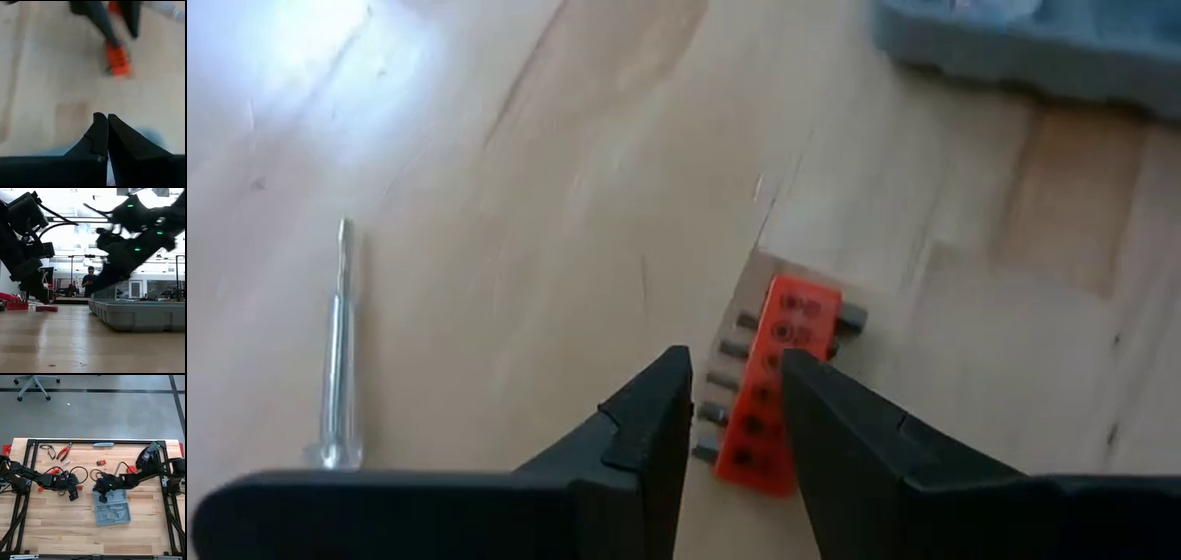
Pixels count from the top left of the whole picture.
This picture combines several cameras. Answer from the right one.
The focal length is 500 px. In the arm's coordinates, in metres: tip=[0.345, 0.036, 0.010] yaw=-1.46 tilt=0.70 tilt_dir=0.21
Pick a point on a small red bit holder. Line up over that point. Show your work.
Small red bit holder: pixel (774, 381)
Spot straight below the gripper: (735, 374)
Offset right in the picture ≈ 0.009 m
Offset up in the picture ≈ -0.002 m
Picture right, in the arm's axes = (cos(yaw), sin(yaw)) = (cos(-1.46), sin(-1.46)) = (0.111, -0.994)
Picture up, in the arm's axes = (-sin(yaw), cos(yaw)) = (0.994, 0.111)
Move = offset right × picture right + offset up × picture up = 0.009 × (0.111, -0.994) + (-0.002) × (0.994, 0.111) = (-0.001, -0.009) m
Target = tip + move = (0.345, 0.036) + (-0.001, -0.009) = (0.344, 0.027) m
Distance to move = √((-0.001)² + (-0.009)²) = 0.009 m
Lined up already (within 0.02 m)? 0.009 < 0.02, so yes
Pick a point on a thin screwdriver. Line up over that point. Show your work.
Thin screwdriver: pixel (338, 343)
Spot straight below the gripper: (735, 374)
Offset right in the picture ≈ -0.106 m
Offset up in the picture ≈ 0.012 m
Picture right, in the arm's axes = (cos(yaw), sin(yaw)) = (cos(-1.46), sin(-1.46)) = (0.111, -0.994)
Picture up, in the arm's axes = (-sin(yaw), cos(yaw)) = (0.994, 0.111)
Move = offset right × picture right + offset up × picture up = -0.106 × (0.111, -0.994) + 0.012 × (0.994, 0.111) = (0.000, 0.107) m
Target = tip + move = (0.345, 0.036) + (0.000, 0.107) = (0.345, 0.143) m
Distance to move = √(0.000² + 0.107²) = 0.107 m
Lined up already (within 0.02 m)? 0.107 ≥ 0.02, so no
